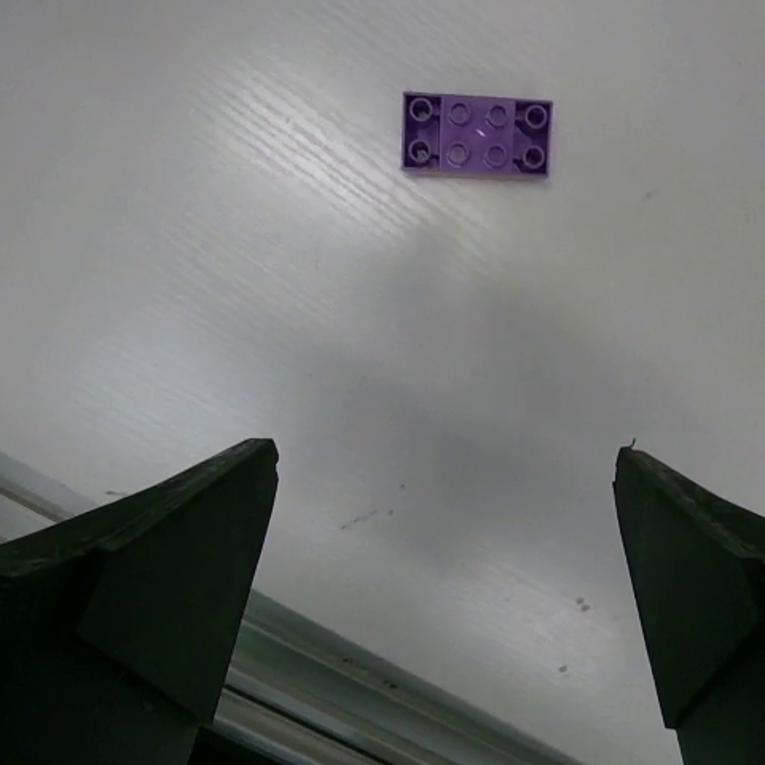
If the metal rail at (357,702) rolls and bumps the flat purple lego at (477,133), does the flat purple lego at (477,133) get pushed left or right as the camera sees it? Answer: right
If a text caption were centered exactly between the flat purple lego at (477,133) and the metal rail at (357,702), on which side of the caption would the flat purple lego at (477,133) be: left or right? Answer: right
If the image were displayed upside down on a monitor, which of the flat purple lego at (477,133) or the metal rail at (357,702) would a viewer see further down the screen? Answer: the flat purple lego
